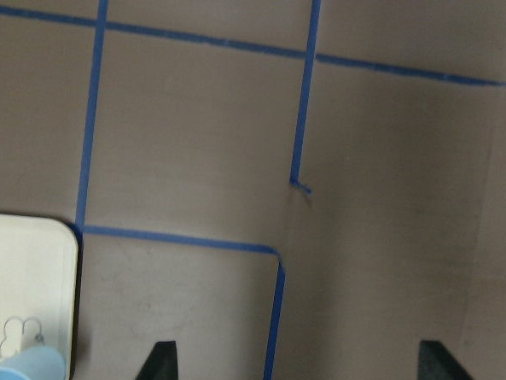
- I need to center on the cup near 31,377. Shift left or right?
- left
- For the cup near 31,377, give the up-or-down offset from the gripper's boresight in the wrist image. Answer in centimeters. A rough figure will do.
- down by 15cm
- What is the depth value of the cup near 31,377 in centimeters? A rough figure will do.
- about 41cm
